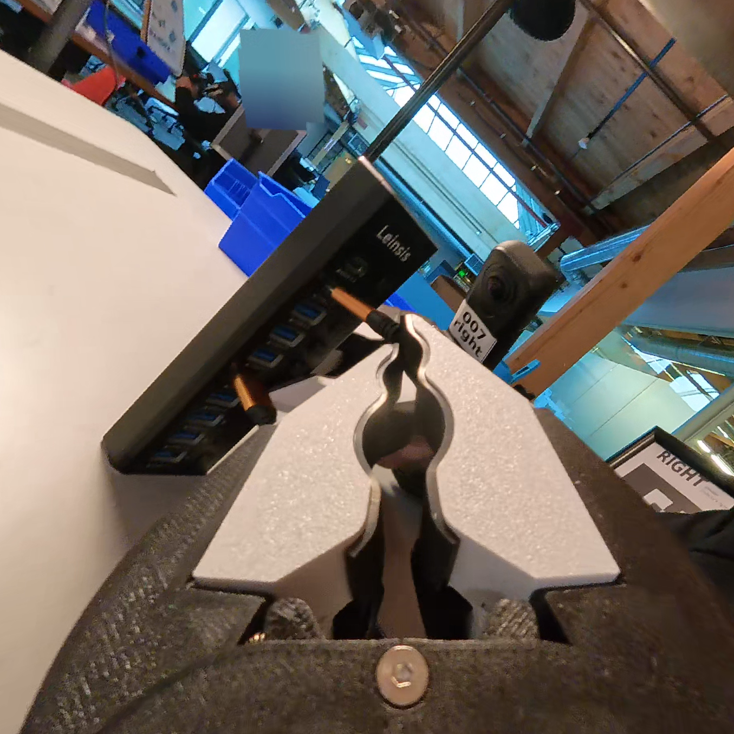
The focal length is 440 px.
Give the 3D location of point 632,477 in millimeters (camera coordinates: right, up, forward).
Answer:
(450, -188, 692)

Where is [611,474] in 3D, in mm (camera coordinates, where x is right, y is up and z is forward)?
(46, -21, 78)

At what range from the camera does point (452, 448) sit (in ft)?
0.283

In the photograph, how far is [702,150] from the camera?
3285 millimetres

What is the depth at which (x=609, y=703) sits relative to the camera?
0.147 feet

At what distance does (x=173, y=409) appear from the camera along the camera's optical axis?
18.6 cm

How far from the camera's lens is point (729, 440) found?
13.312 feet

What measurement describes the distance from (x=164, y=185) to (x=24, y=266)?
0.380m

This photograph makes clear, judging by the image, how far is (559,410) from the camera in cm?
445.3

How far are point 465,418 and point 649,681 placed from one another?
5.4 centimetres

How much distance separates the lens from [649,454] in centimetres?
70.2

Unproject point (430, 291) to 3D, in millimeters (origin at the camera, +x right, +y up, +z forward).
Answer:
(143, 158, 932)

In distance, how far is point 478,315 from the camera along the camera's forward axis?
0.289 m

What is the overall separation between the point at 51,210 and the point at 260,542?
0.360 m

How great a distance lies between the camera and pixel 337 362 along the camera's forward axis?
0.246 meters

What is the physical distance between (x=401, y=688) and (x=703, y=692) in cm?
3.6
